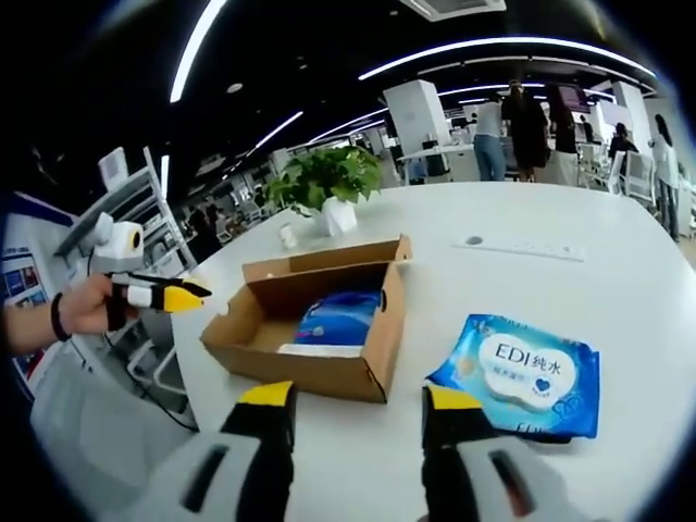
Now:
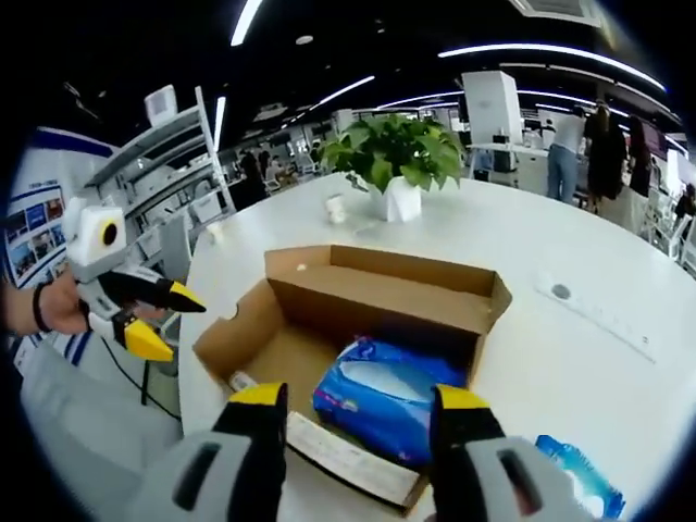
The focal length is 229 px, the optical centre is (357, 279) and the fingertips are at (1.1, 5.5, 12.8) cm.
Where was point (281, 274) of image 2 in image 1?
[256, 279]
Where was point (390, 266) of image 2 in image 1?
[334, 259]
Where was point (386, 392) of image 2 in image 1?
[339, 313]
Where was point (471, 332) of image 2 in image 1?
[382, 263]
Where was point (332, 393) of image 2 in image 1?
[305, 329]
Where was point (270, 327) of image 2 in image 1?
[255, 321]
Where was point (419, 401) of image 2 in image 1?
[361, 310]
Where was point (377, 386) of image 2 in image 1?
[332, 312]
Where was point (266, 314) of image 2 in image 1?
[251, 311]
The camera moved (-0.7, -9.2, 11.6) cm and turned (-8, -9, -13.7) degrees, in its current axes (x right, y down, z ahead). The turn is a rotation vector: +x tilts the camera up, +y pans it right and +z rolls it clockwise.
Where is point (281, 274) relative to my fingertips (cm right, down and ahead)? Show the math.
Same point in image 1: (256, 279)
Lens distortion: small
Corrected for the turn = (256, 279) rotated by (8, 9, 13.7) degrees = (301, 229)
Disparity in y = 229 - 274 = -45 px
Pixels from centre = 229 - 279 = -50 px
Depth = (focal length * move down - pixels from centre * move ahead) / disparity = (229 * (-9.2) - (-50) * 11.6) / (-45) = (-2106.8 - (-580)) / (-45) = -1526.8 / (-45) = 33.9 cm
Right of the camera: about -11.7 cm
Down from the camera: about -0.7 cm
From the fingertips = (right, down, depth) - fingertips = (-11.7, -0.7, 33.9) - (1.1, 5.5, 12.8) = (-12.8, -6.2, 21.1) cm
Would closing now pinch that exact spot? no
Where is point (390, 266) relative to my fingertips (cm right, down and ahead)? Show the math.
Same point in image 1: (334, 259)
Lens distortion: small
Corrected for the turn = (334, 259) rotated by (8, 9, 13.7) degrees = (379, 226)
Disparity in y = 226 - 266 = -40 px
Pixels from centre = 226 - 279 = -53 px
Depth = (focal length * move down - pixels from centre * move ahead) / disparity = (229 * (-9.2) - (-53) * 11.6) / (-40) = (-2106.8 - (-614.8)) / (-40) = -1492 / (-40) = 37.3 cm
Right of the camera: about 5.6 cm
Down from the camera: about -2.0 cm
From the fingertips = (right, down, depth) - fingertips = (5.6, -2.0, 37.3) - (1.1, 5.5, 12.8) = (4.5, -7.5, 24.5) cm
Would closing now pinch that exact spot? no
